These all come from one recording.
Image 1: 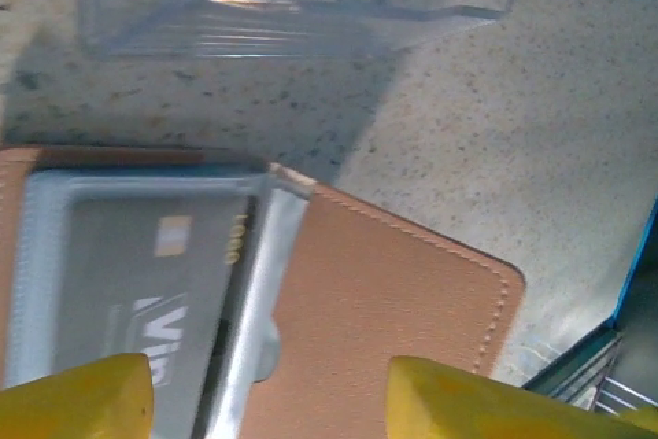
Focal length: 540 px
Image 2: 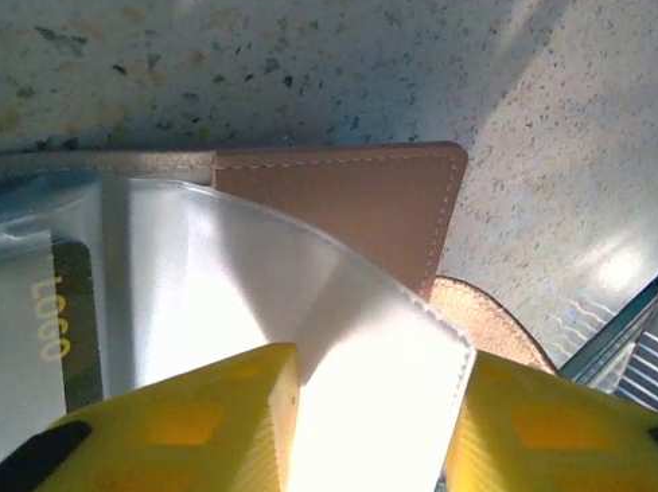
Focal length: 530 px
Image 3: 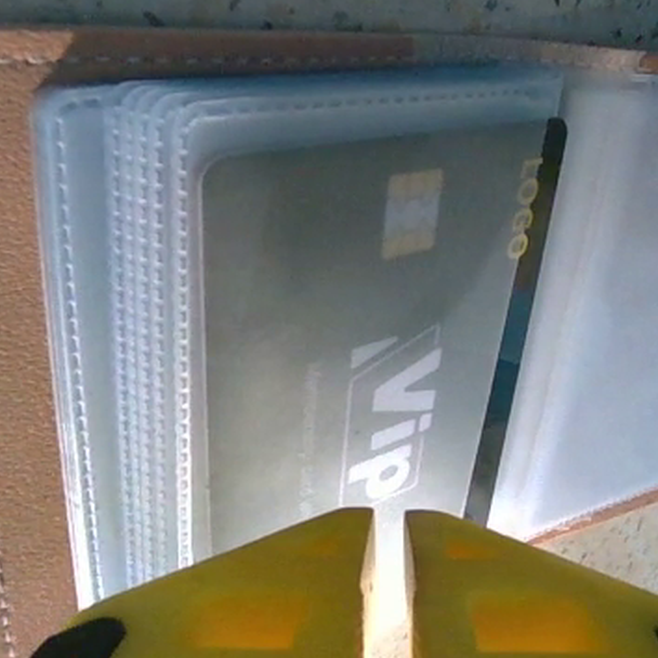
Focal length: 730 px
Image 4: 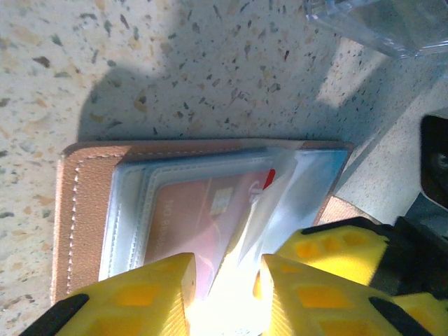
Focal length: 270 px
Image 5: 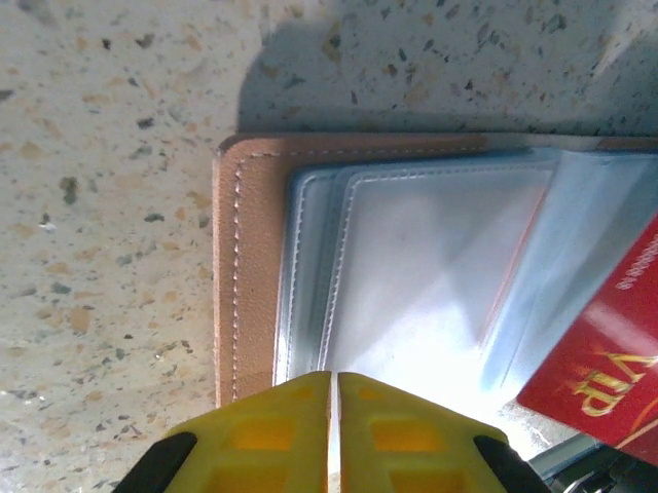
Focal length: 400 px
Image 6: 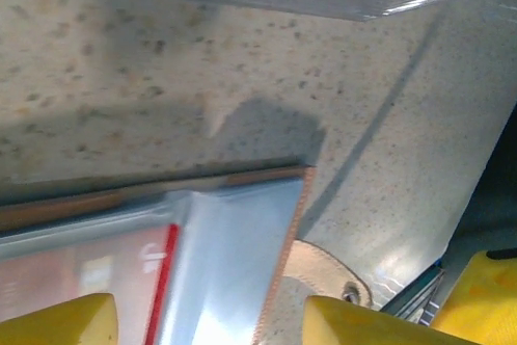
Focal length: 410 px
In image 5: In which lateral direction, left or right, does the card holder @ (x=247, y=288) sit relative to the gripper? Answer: left
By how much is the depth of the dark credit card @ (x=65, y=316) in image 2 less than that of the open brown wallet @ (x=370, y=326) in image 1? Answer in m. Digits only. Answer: 0.075
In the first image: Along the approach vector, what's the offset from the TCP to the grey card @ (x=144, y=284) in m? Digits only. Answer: 0.058
